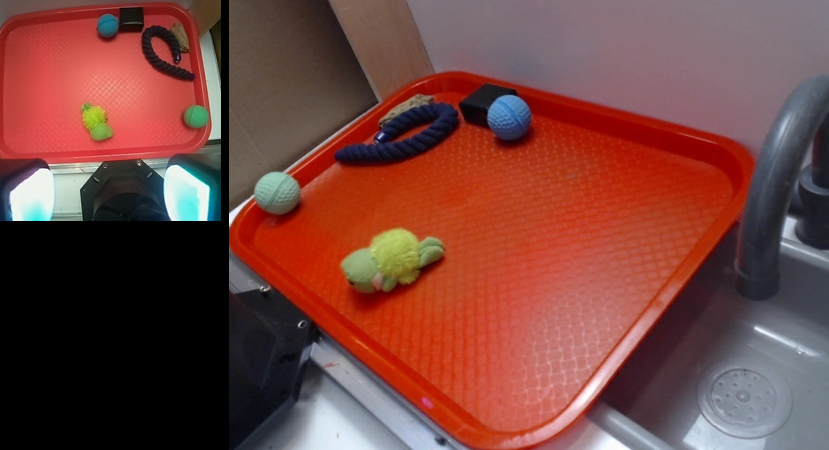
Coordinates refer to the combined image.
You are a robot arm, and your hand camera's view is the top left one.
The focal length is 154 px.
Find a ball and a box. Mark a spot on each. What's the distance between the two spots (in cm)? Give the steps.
Ball: at (108, 25), depth ≈ 28.6 cm
Box: at (130, 20), depth ≈ 29.4 cm
Difference in the image plane ≈ 4.8 cm
Depth difference = 29.4 - 28.6 = 0.8 cm
Total distance = √(difference in the image plane² + depth difference²) = √(4.8² + 0.8²) = 4.9 cm
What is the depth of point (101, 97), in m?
0.30
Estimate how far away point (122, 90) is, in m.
0.30
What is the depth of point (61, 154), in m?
0.28
